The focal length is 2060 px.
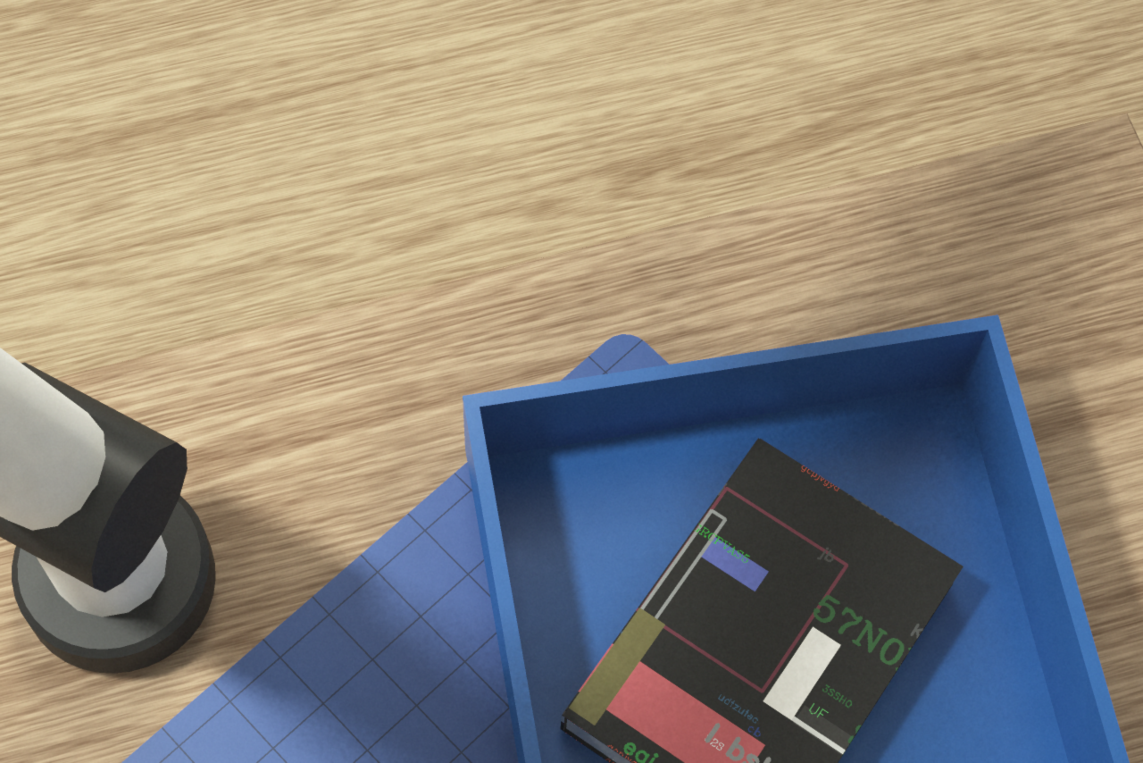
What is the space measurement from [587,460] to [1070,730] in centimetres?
30.3

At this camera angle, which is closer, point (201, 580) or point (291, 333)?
point (201, 580)

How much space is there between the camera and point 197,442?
1179mm

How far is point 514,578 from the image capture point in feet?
3.759

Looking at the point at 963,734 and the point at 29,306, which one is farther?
the point at 29,306

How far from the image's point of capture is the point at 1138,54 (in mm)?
2258

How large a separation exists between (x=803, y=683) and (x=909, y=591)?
3.12 inches

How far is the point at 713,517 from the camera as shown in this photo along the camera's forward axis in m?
1.133

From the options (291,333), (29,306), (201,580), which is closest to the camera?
(201,580)

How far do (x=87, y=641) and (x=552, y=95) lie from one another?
1.231 metres

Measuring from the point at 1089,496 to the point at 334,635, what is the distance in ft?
1.431

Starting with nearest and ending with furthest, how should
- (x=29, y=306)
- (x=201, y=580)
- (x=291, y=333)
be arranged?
(x=201, y=580), (x=291, y=333), (x=29, y=306)

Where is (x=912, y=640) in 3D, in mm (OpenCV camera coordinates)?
(183, 139, 1107)

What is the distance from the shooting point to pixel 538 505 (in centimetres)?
116.4

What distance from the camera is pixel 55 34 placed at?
2.230 meters

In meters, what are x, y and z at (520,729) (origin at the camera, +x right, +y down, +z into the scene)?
(-0.026, 0.175, 1.037)

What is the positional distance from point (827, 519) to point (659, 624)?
112mm

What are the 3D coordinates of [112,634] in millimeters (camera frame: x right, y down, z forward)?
(-244, 134, 1094)

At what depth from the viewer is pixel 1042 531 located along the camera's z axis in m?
1.096

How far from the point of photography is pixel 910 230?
124.9 cm

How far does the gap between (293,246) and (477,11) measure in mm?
347

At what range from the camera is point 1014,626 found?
114.2 centimetres
